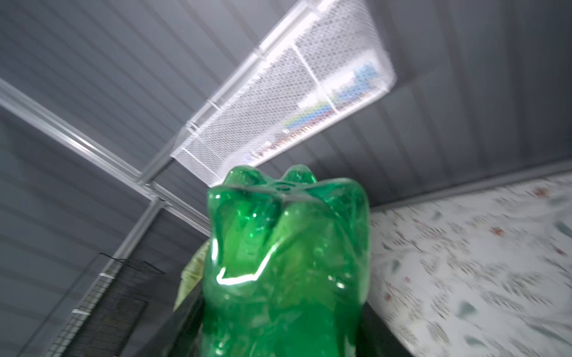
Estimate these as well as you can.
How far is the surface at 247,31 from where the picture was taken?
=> around 33.0 cm
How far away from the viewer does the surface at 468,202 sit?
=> around 40.7 cm
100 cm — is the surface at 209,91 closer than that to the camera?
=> yes
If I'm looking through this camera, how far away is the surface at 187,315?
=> around 6.9 cm
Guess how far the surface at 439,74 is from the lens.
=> around 31.5 cm
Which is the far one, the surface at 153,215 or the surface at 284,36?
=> the surface at 153,215
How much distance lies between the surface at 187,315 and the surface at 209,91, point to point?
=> around 43.0 cm
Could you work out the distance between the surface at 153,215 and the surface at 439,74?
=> around 86.7 cm
